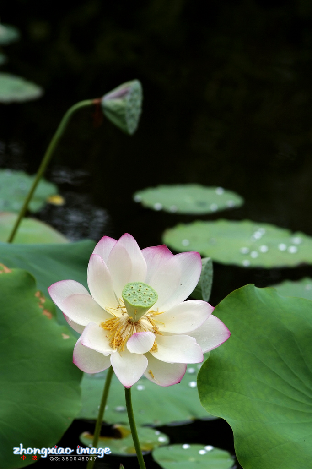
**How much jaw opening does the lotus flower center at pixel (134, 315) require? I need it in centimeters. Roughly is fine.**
about 7 centimeters

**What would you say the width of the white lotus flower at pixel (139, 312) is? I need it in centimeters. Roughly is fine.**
about 17 centimeters

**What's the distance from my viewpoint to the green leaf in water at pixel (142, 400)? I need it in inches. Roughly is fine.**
about 51 inches

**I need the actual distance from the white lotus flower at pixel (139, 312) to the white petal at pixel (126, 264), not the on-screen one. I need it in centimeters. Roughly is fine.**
about 6 centimeters

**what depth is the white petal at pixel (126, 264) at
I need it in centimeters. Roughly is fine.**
about 82 centimeters

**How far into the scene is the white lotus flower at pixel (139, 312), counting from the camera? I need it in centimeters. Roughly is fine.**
about 79 centimeters

